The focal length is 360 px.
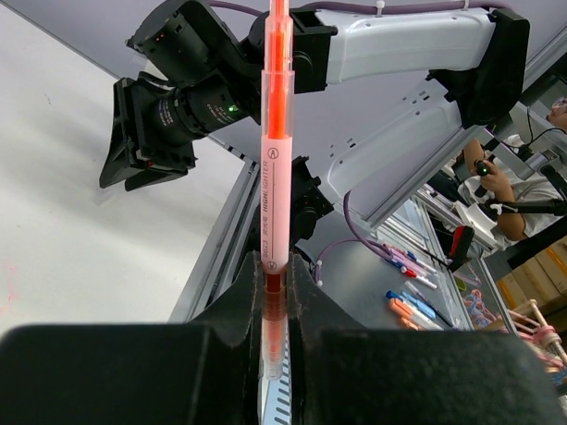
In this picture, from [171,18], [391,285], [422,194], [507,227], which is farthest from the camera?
[507,227]

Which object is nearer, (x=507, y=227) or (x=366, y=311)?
(x=366, y=311)

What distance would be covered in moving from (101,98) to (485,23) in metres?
0.558

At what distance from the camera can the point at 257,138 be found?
0.780 meters

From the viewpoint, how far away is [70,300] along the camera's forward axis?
1.121 ft

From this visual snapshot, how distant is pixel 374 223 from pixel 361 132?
427 millimetres

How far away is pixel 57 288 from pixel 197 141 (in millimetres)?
397

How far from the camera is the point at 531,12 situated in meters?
0.632

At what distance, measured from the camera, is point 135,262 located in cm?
41.4

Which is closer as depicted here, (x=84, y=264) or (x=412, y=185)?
(x=84, y=264)

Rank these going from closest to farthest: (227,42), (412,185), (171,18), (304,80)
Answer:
1. (171,18)
2. (227,42)
3. (304,80)
4. (412,185)

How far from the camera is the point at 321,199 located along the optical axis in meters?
0.474

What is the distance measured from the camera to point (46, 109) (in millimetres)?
504

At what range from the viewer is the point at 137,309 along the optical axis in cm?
37.6

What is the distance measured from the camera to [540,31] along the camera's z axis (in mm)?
645

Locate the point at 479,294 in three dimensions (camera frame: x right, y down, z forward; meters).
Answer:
(1.296, 0.541, 2.351)

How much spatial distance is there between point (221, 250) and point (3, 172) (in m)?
0.273

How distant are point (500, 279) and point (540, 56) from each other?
3.759 metres

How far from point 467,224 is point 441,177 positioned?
26.4 cm

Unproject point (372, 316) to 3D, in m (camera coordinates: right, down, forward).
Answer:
(0.152, 0.178, 0.612)

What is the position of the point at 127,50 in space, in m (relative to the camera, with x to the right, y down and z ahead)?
(-0.319, -0.332, 0.735)

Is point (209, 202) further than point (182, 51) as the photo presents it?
Yes

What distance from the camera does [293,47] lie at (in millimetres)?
313
